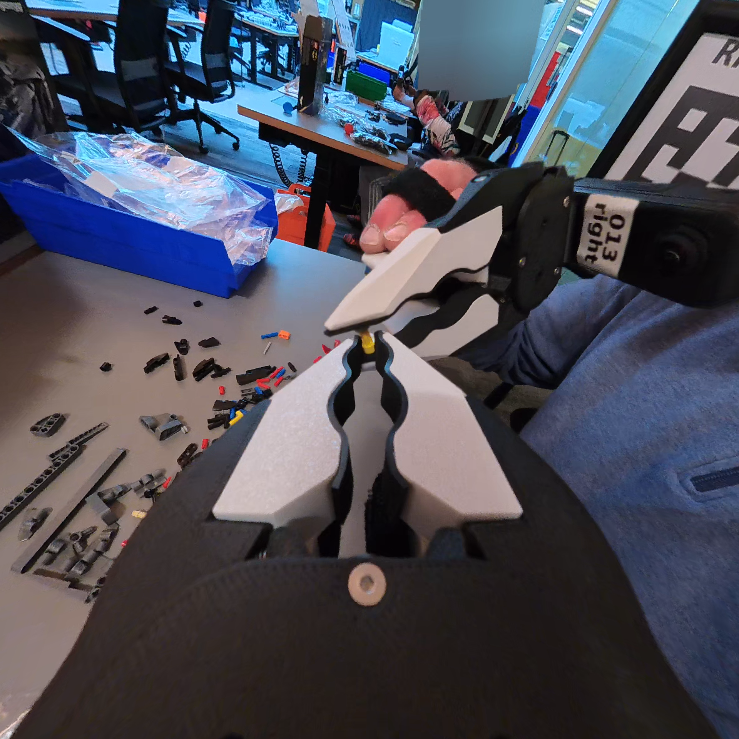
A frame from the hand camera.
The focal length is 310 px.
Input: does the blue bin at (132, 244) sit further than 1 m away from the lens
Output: no
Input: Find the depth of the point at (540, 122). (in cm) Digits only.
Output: 328.4
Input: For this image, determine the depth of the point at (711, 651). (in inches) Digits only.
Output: 7.4
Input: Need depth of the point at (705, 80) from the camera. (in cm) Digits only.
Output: 37.3
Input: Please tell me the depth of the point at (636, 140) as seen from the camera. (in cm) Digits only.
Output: 43.6
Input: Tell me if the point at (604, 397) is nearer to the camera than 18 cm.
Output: no
